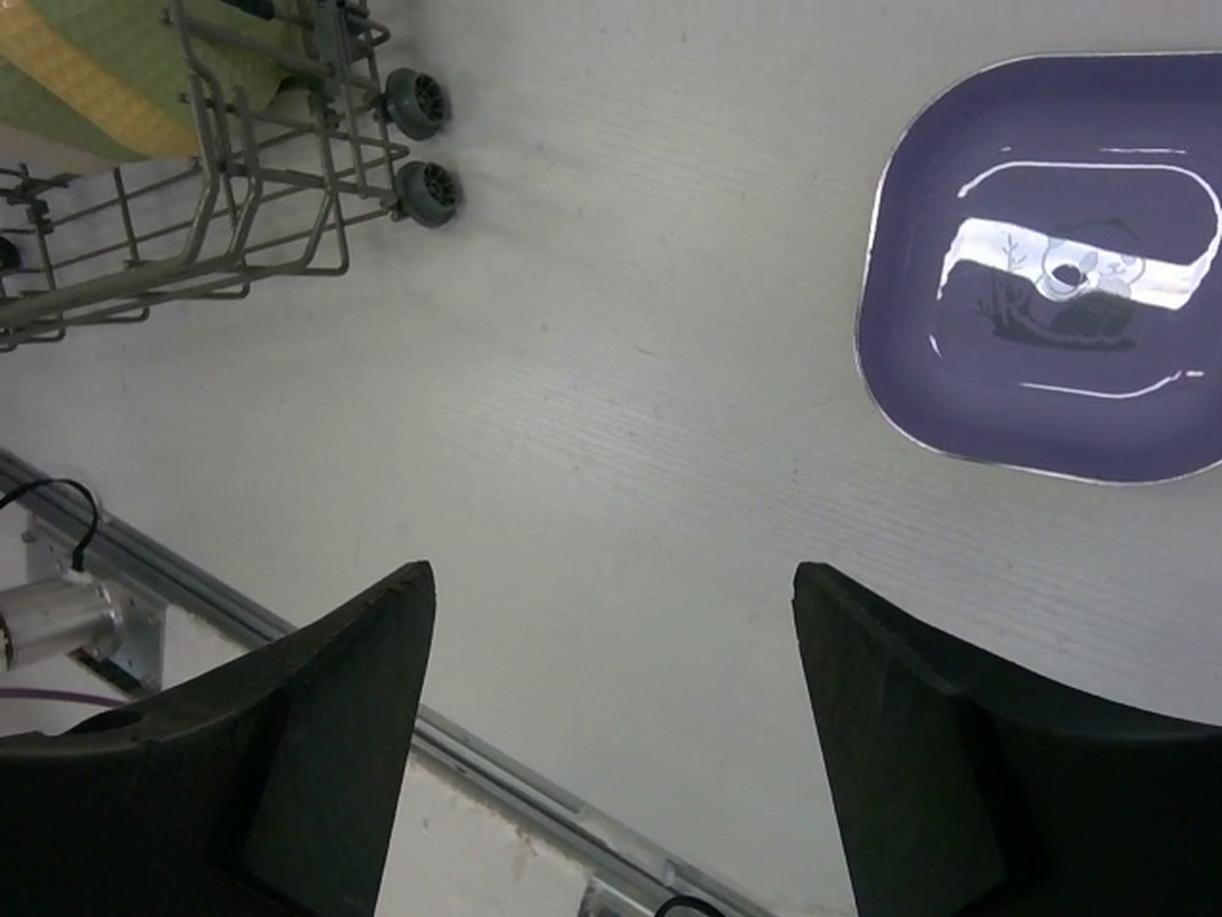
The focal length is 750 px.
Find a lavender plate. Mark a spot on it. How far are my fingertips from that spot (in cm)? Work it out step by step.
Where the fingertips would meet: at (610, 581), depth ≈ 14.9 cm
Lavender plate: at (1041, 316), depth ≈ 29.9 cm
Ahead = object depth − fingertip depth = 29.9 − 14.9 = 15.0 cm
Right of the fingertips ≈ 17.1 cm
Down from the fingertips ≈ -8.2 cm
Distance = √(ahead² + right² + down²) = √(15.0² + 17.1² + (-8.2)²) = 24.2 cm
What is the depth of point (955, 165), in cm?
30.1
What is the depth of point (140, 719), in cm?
7.5
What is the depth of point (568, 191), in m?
0.390
